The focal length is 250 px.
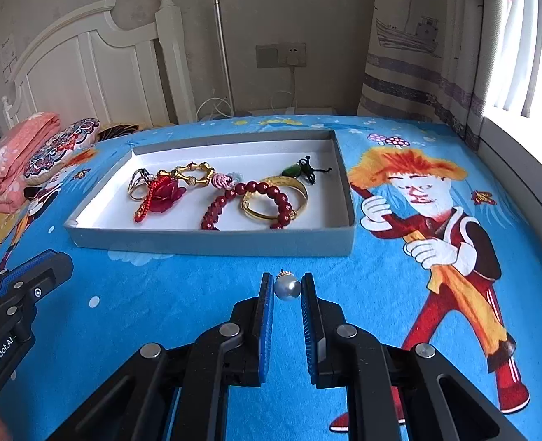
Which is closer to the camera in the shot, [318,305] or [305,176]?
[318,305]

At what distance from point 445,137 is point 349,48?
586 mm

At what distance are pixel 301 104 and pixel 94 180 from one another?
2.498ft

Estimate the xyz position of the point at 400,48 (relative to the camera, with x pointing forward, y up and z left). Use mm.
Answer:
(434, 403, -294)

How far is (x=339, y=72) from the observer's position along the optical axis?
776mm

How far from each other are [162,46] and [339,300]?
978mm

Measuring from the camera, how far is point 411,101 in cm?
49.6

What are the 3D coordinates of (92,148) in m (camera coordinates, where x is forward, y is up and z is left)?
(0.450, 0.159, 0.404)

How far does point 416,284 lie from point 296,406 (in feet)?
0.403

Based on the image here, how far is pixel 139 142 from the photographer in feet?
1.335

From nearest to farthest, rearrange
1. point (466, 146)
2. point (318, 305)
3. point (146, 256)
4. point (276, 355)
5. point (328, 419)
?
point (318, 305)
point (328, 419)
point (276, 355)
point (146, 256)
point (466, 146)

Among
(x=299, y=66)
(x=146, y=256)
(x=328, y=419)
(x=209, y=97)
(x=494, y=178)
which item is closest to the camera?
(x=328, y=419)

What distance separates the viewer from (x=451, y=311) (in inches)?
5.65

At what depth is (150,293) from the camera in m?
0.186

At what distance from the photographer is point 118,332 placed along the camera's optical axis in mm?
161

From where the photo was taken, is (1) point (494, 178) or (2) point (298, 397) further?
(1) point (494, 178)

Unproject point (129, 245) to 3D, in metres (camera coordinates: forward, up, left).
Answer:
(0.212, -0.023, 0.134)

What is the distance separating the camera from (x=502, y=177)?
242 mm

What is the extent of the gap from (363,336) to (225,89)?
90.3 cm

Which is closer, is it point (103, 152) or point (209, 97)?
point (103, 152)

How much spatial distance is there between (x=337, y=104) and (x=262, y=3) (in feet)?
1.561

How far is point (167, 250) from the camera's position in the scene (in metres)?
0.210

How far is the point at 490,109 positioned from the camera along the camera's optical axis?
0.254m
